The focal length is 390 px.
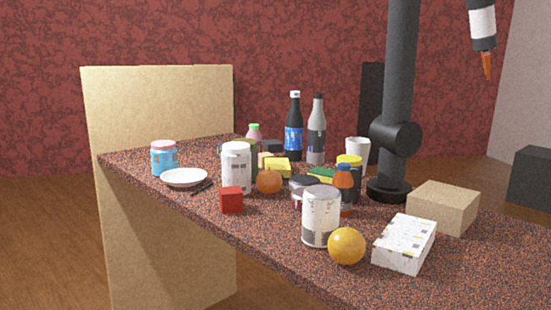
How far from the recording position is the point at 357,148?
3.704ft

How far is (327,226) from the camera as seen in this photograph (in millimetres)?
733

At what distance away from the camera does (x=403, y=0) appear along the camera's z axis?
2.770 ft

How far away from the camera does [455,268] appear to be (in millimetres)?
682

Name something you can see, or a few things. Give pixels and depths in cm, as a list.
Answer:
- jar (163,156): 111.3 cm
- block (231,200): 89.6 cm
- sponge (279,166): 113.8 cm

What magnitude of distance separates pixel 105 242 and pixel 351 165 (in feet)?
3.233

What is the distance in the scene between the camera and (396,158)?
951 mm

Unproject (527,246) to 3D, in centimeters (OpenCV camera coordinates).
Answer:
(52.1, 19.0, 75.9)

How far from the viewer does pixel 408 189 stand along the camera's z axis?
0.967 metres

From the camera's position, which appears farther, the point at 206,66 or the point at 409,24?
the point at 206,66

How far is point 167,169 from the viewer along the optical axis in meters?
1.126

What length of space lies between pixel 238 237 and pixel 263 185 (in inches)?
8.65

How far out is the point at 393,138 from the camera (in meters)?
0.911

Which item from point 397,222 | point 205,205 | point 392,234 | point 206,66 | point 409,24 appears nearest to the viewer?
point 392,234

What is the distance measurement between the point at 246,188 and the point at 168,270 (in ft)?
2.756

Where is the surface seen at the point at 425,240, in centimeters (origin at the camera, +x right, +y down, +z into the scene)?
(28.1, 16.0, 70.0)

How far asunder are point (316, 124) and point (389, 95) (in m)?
0.355

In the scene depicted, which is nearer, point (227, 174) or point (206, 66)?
point (227, 174)
